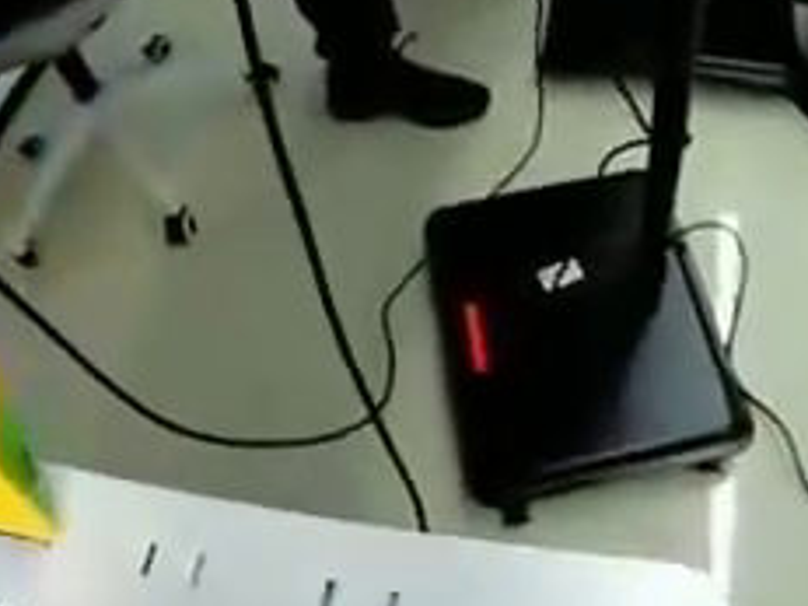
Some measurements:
the monitor stand seen at 589,369 - width: 353 millimeters
